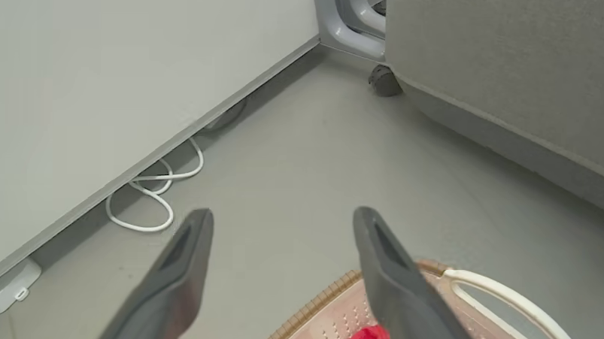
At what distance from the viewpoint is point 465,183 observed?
54.7cm

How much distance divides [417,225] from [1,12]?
56.5 cm

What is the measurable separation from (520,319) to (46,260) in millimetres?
709

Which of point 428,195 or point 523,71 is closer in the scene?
point 523,71

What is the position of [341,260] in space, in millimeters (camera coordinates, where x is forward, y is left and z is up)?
(503, -55, -125)

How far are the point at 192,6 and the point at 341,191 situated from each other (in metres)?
0.352

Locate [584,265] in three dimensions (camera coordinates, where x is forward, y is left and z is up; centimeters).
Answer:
(43.6, -34.2, -11.6)

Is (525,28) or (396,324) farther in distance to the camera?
(525,28)

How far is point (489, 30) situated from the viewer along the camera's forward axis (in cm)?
39.6

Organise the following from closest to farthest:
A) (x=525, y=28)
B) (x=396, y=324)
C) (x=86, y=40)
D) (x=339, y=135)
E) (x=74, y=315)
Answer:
(x=396, y=324) → (x=525, y=28) → (x=86, y=40) → (x=74, y=315) → (x=339, y=135)

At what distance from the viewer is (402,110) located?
26.50 inches

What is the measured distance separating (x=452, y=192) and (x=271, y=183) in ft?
0.927

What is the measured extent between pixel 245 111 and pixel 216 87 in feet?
0.421

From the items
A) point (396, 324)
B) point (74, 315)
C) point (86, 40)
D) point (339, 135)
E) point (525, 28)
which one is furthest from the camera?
point (339, 135)

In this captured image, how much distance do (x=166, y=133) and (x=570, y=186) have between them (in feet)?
1.884

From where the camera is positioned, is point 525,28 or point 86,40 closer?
point 525,28

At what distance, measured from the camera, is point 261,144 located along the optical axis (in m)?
0.683

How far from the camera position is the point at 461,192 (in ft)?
1.771

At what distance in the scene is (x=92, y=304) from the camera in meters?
0.524

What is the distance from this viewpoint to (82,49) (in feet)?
1.516

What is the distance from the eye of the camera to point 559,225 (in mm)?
477

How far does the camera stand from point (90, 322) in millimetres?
506

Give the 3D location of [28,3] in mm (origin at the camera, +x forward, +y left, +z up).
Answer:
(402, 305, 186)
